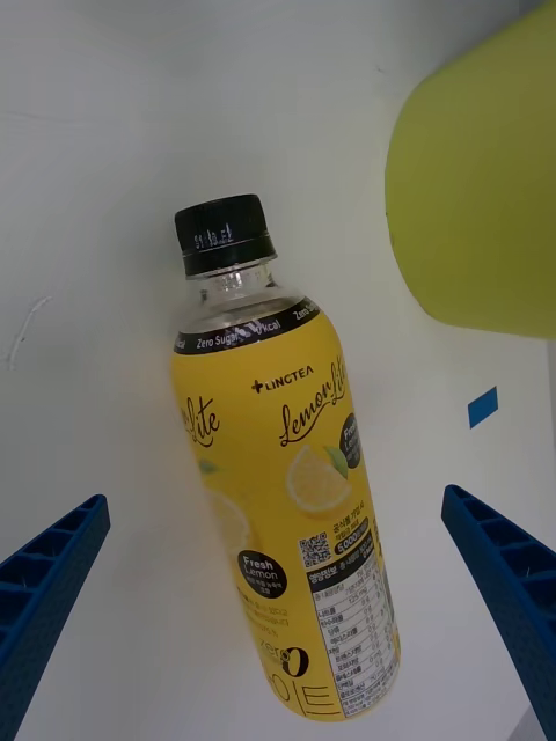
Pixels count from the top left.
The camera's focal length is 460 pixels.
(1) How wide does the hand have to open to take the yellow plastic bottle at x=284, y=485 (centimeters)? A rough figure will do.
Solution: Just about 6 centimeters.
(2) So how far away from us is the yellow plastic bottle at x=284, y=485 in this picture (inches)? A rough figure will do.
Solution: It's about 6 inches away.
